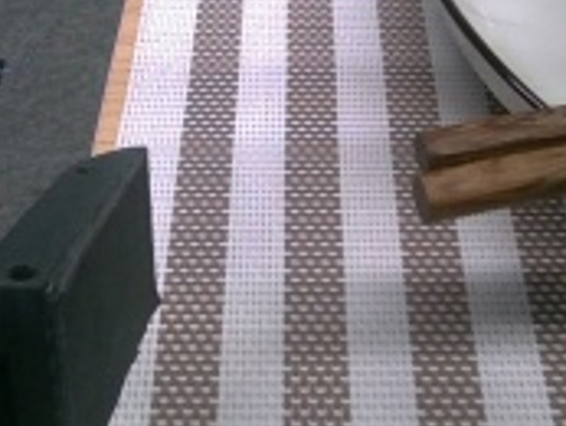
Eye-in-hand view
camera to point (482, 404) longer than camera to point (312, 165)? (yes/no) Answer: no
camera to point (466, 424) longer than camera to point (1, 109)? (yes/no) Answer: no
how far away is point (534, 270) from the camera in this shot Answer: 5.3 inches
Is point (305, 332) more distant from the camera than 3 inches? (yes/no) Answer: yes
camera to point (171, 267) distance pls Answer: 5.4 inches
